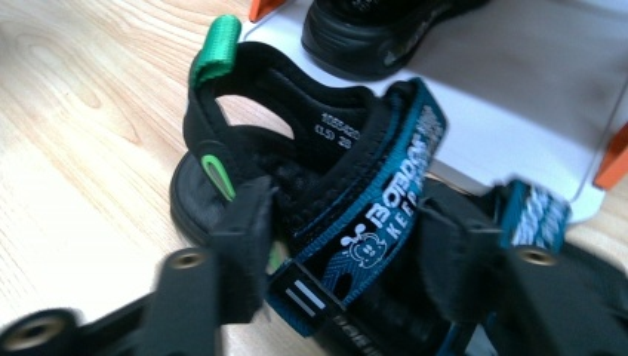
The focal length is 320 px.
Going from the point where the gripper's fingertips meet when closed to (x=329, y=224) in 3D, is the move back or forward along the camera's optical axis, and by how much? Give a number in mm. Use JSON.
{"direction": "back", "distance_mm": 29}

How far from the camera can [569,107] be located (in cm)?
18.6

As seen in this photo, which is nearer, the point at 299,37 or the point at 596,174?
the point at 596,174

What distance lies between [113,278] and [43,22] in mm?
248

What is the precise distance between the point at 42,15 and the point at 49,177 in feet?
0.596

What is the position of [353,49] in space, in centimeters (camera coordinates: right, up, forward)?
(2.4, 7.6, 19.1)

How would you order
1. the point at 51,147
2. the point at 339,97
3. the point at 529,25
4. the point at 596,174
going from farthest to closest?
the point at 529,25 → the point at 51,147 → the point at 596,174 → the point at 339,97

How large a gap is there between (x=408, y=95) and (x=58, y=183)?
19.9 centimetres

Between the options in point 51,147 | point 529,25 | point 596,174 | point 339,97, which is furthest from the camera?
point 529,25

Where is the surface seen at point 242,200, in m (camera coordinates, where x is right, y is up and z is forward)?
(-0.018, -0.006, 0.081)

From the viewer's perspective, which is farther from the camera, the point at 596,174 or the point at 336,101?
the point at 596,174

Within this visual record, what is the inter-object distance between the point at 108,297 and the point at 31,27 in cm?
25.5

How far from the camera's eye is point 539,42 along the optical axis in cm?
21.9

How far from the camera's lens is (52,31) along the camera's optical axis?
262mm

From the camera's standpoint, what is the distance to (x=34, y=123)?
20.9 centimetres

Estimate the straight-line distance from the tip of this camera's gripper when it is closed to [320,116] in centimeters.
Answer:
2.9

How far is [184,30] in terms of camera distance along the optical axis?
0.256 metres

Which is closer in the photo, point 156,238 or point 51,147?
point 156,238

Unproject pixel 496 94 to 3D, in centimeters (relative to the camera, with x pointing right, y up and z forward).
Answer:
(11.1, 5.0, 19.3)

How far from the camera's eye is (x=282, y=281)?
7.7cm

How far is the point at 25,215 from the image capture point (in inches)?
6.84

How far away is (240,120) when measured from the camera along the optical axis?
0.203 meters

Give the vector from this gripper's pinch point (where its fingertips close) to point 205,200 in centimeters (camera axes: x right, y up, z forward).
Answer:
(-5.6, -0.4, 2.7)

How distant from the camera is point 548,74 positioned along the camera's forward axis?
20.1 cm

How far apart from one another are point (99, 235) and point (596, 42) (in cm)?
33.0

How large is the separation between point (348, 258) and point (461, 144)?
118 millimetres

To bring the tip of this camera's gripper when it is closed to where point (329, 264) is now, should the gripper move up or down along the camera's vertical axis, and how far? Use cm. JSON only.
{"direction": "down", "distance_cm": 1.7}
